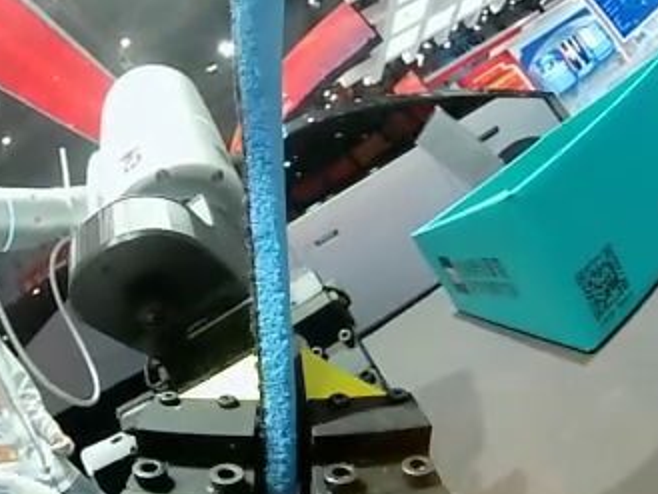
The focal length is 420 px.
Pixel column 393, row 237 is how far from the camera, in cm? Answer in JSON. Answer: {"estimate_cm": 256.2}
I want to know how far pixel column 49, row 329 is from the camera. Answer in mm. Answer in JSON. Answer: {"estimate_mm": 2543}
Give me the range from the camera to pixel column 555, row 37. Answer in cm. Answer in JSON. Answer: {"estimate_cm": 600.5}
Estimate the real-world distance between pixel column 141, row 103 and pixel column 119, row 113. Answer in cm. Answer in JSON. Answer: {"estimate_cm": 2.2}
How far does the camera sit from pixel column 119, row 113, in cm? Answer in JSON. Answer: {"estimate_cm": 29.0}
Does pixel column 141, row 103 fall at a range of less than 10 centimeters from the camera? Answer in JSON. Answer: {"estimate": false}
